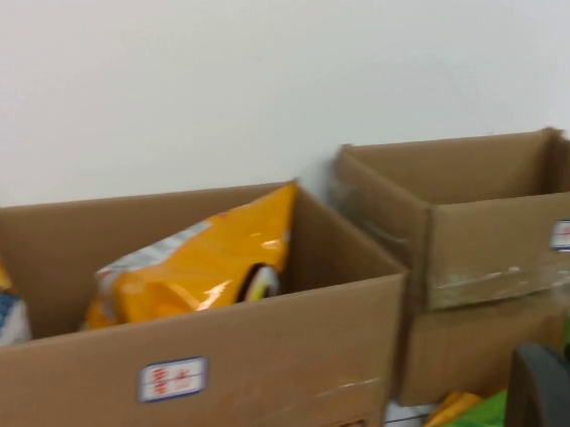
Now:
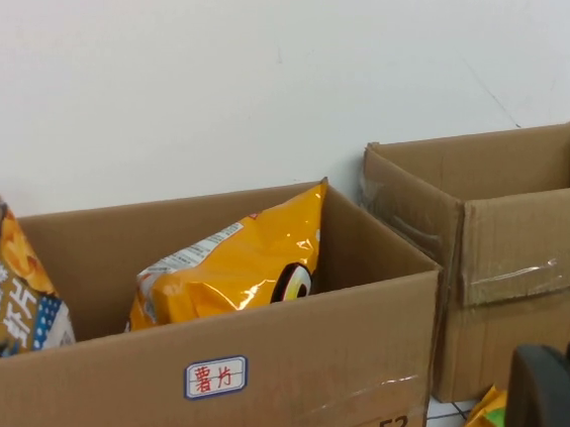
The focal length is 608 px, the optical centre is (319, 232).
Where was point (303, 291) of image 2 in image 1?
[268, 291]
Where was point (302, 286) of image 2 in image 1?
[268, 286]
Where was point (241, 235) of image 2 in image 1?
[207, 234]
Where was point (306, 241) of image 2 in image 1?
[274, 241]
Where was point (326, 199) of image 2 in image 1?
[296, 199]
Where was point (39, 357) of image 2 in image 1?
out of view
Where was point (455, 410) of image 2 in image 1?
[414, 414]
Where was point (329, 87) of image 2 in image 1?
[302, 86]
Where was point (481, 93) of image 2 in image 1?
[454, 98]
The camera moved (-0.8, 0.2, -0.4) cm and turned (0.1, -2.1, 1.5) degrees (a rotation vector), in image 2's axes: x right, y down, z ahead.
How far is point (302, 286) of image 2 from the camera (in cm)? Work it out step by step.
Same point in image 1: (268, 286)
Lens distortion: small
Corrected for the turn = (268, 286) rotated by (-0.1, 2.1, -1.5) degrees = (292, 288)
Parallax in x = 292 - 302 = -10 px
Pixels from centre = 292 - 319 = -27 px
Depth = (focal length × move right - pixels from centre × move ahead) / parallax = (608 × (-0.8) - (-27) × (-0.4)) / (-10) = (-486.4 - 10.8) / (-10) = -497.2 / (-10) = 49.7 cm
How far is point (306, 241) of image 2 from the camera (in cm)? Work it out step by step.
Same point in image 1: (274, 241)
Lens distortion: small
Corrected for the turn = (274, 241) rotated by (-0.1, 2.1, -1.5) degrees = (297, 243)
Parallax in x = 297 - 306 = -9 px, too small to triangulate
Depth ≈ 51.8 cm
